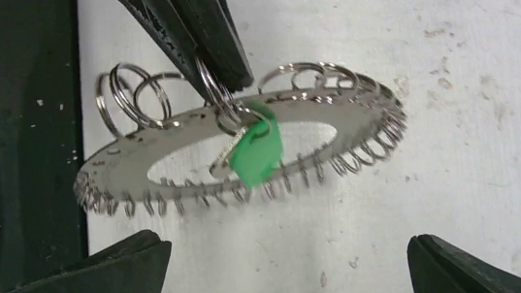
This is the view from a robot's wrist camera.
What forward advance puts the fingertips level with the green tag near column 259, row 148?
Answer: 1.3 centimeters.
